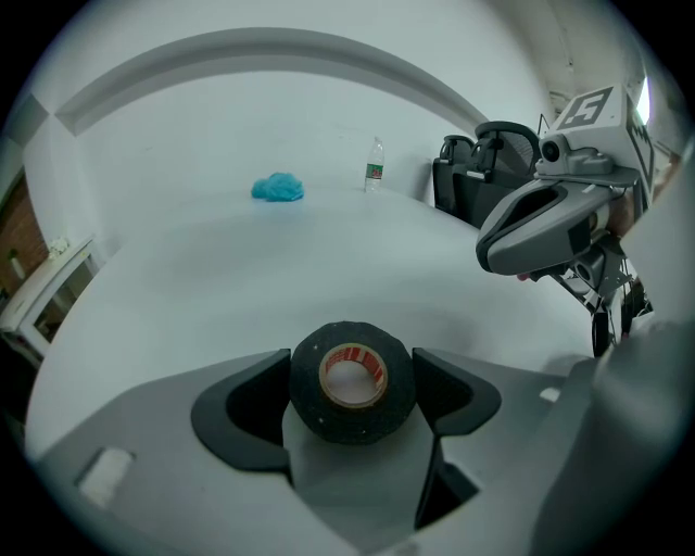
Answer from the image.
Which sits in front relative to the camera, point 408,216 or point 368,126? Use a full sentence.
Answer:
Point 408,216 and point 368,126 differ in depth, and the closer of them is point 408,216.
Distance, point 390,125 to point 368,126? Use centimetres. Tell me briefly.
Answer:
Straight-line distance, point 390,125 to point 368,126: 15.0 cm.
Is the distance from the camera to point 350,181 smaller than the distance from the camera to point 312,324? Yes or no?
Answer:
No
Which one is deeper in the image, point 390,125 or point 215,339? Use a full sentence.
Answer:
Depth comparison of point 215,339 and point 390,125: the farther is point 390,125.
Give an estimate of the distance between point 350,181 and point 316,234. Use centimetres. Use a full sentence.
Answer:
Measured in 3D, the distance from point 350,181 to point 316,234 is 74.9 cm.
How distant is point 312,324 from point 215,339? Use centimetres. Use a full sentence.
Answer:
Taking depth into account, point 215,339 and point 312,324 are 8.4 cm apart.
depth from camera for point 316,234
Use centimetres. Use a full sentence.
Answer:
From the lens, point 316,234 is about 27.6 cm away.
